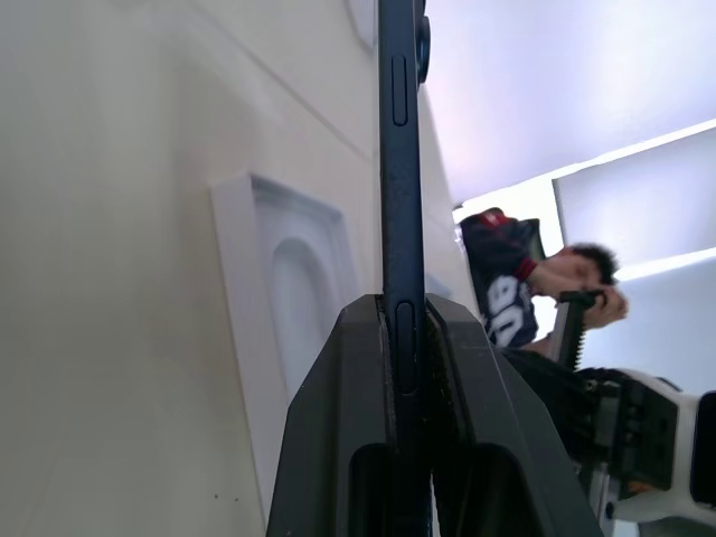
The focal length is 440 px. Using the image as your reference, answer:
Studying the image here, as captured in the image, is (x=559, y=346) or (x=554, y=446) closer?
(x=554, y=446)

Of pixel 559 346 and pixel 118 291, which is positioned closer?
pixel 118 291

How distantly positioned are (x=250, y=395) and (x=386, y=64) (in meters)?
0.142

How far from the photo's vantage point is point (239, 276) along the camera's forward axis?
0.638 feet

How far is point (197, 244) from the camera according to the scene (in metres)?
0.182

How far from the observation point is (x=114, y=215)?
0.149 m

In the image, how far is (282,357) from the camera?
202 mm

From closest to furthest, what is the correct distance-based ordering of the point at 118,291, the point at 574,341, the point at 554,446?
the point at 554,446, the point at 118,291, the point at 574,341

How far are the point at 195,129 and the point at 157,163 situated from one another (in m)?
0.036

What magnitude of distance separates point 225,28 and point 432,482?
267 millimetres

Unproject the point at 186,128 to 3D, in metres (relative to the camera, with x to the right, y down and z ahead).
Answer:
(-0.077, -0.064, 0.196)

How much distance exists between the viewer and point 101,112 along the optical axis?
15.7 cm

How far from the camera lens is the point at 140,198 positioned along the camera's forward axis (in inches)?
6.35

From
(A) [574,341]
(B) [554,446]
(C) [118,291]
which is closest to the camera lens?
(B) [554,446]

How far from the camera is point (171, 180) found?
0.586ft

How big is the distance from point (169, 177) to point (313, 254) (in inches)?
4.00

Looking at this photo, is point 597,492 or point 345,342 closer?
point 345,342

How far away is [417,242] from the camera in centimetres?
8.7

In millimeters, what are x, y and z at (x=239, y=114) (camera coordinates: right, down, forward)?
(-65, -86, 241)

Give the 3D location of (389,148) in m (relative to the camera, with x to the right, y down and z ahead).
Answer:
(0.007, -0.025, 0.091)

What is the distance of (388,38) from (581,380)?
0.517ft

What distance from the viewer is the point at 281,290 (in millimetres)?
223

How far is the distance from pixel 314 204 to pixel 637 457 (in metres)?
0.211
